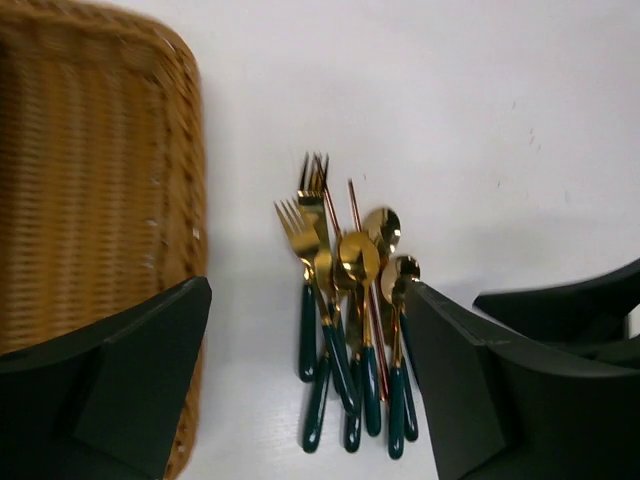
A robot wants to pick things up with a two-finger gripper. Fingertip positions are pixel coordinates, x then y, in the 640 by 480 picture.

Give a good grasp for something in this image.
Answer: [[316, 364], [354, 349]]

